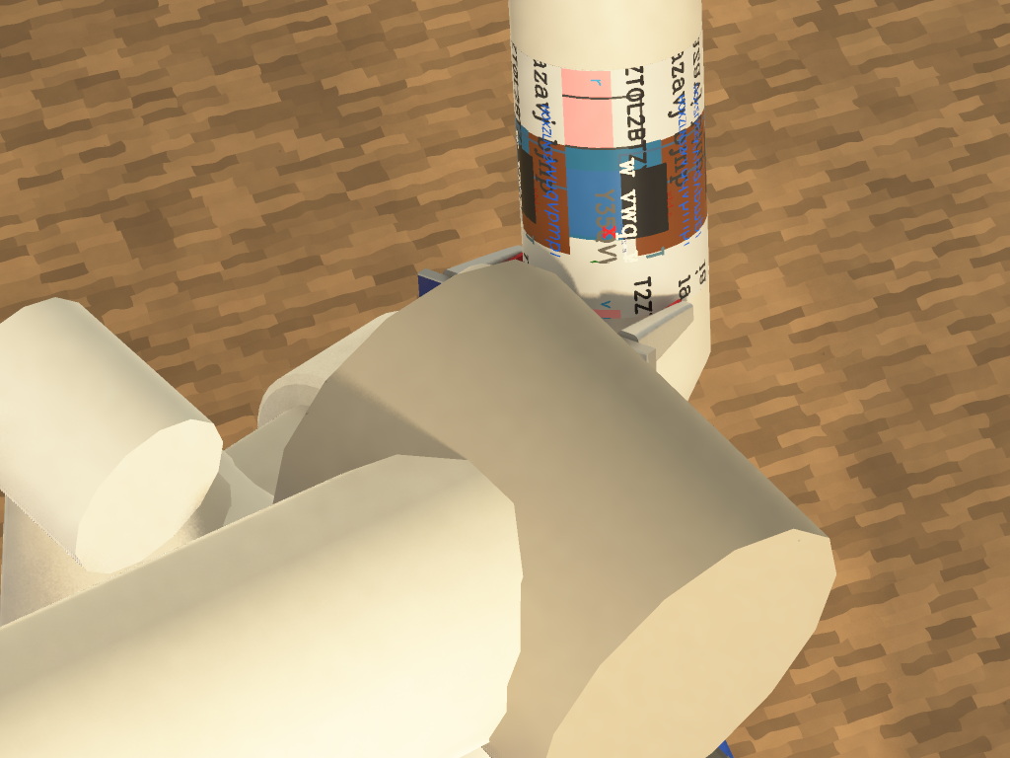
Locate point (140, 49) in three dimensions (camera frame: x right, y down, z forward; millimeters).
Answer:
(-338, -305, 3260)

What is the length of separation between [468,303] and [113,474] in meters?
0.255

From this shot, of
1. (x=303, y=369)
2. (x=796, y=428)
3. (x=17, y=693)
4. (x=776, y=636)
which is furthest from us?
(x=796, y=428)

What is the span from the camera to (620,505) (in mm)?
915

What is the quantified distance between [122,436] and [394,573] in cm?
29.8

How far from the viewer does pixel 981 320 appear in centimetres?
309.0

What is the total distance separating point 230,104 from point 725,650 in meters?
2.319

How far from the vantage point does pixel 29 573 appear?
1237 millimetres

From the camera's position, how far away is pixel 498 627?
0.909 meters

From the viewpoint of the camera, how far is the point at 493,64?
3.257m

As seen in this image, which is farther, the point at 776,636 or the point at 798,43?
the point at 798,43

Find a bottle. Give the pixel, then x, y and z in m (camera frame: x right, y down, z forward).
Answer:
(616, 160), at (0.044, -0.086, 1.379)

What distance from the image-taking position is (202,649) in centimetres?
86.2

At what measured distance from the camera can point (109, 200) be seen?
3.153 meters

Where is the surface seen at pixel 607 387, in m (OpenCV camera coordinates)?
(0.027, 0.002, 0.944)

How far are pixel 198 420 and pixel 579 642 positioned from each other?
31.8 cm

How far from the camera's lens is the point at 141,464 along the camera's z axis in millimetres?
1181

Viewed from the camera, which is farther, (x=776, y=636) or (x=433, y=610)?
(x=776, y=636)
